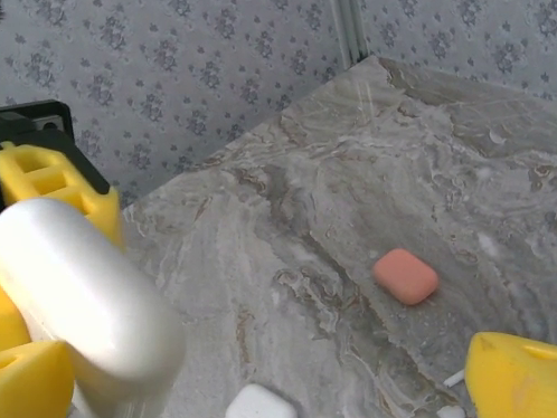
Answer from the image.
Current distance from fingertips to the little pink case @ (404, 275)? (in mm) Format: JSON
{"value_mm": 355}
